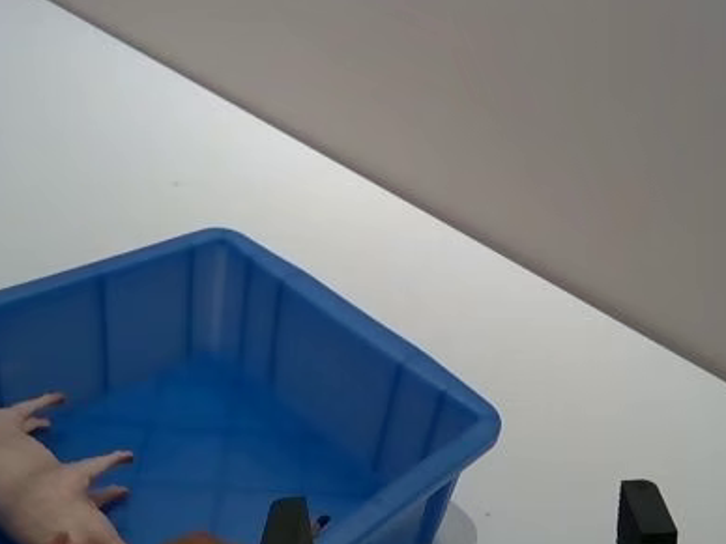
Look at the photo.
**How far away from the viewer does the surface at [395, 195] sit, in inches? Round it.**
Somewhere near 24 inches.

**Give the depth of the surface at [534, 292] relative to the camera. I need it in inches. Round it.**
About 20 inches.

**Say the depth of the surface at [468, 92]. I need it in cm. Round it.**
That's 54 centimeters.

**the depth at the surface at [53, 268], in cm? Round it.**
Looks like 45 centimeters.

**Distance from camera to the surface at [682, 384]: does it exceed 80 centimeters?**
no

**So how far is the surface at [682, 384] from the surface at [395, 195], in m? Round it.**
~0.28 meters

